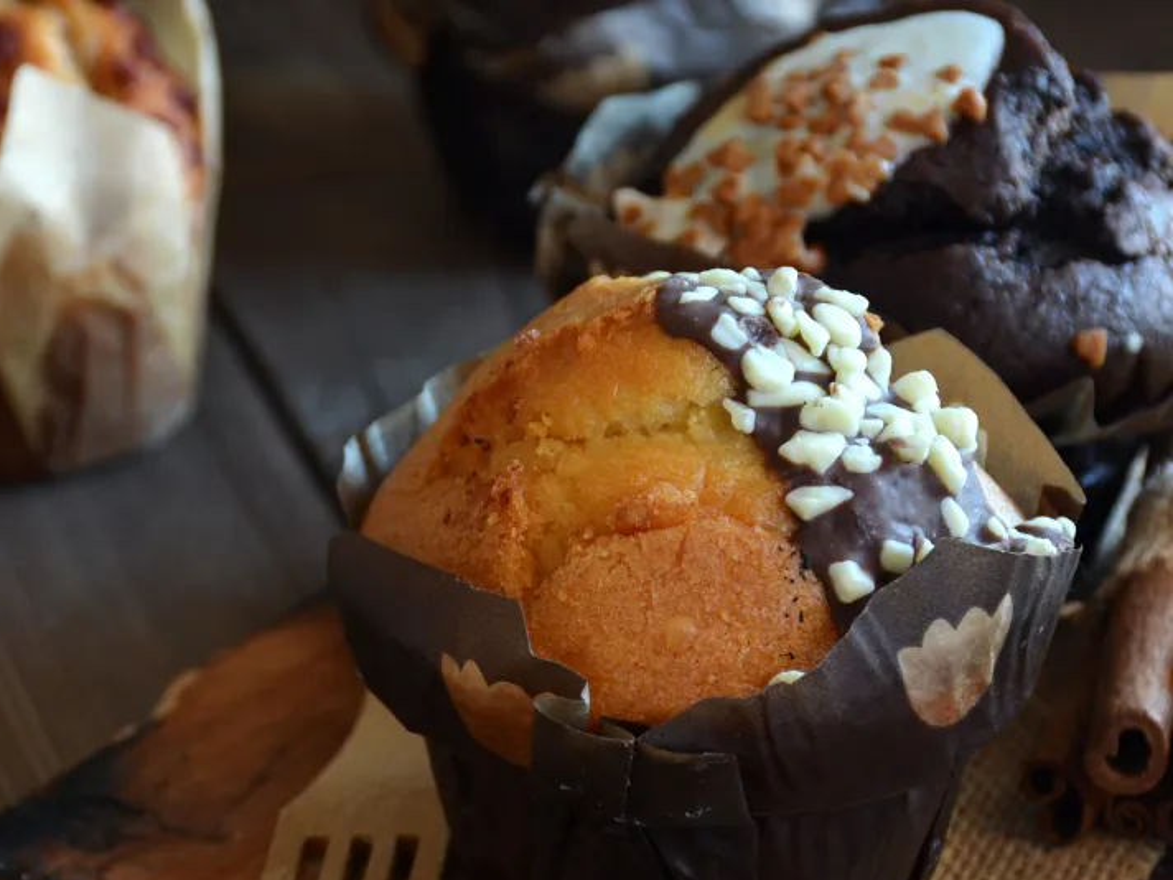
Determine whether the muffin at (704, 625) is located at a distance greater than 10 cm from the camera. yes
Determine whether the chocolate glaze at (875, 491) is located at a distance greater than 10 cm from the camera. yes
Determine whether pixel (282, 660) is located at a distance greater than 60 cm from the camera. no
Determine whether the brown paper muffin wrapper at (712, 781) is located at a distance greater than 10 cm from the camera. yes
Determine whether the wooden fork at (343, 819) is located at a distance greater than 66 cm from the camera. no
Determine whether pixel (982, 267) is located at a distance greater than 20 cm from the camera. yes
